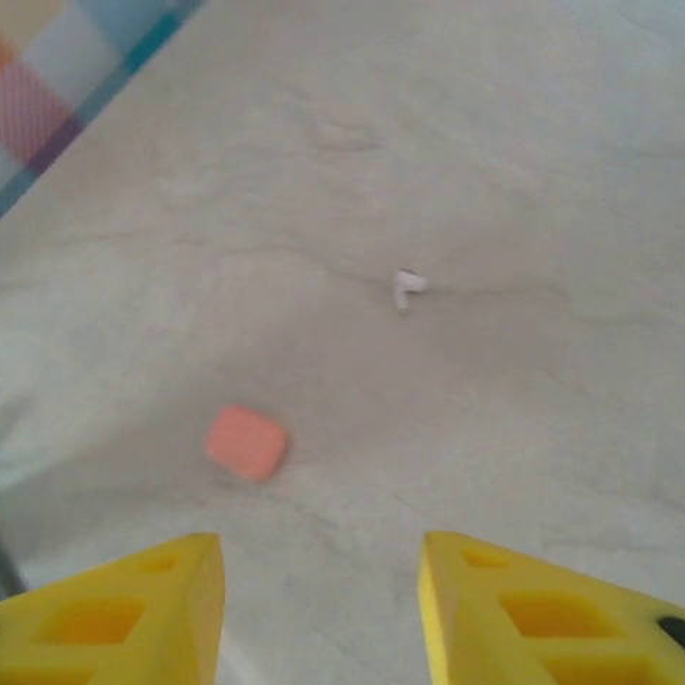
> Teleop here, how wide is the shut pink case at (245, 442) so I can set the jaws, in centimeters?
about 6.0 cm
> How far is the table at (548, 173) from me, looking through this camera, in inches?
about 16.8 in
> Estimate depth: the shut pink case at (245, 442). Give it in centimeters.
about 41.4 cm
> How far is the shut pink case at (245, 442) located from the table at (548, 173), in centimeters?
about 30.3 cm
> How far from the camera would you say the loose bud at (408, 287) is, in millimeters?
about 423 mm
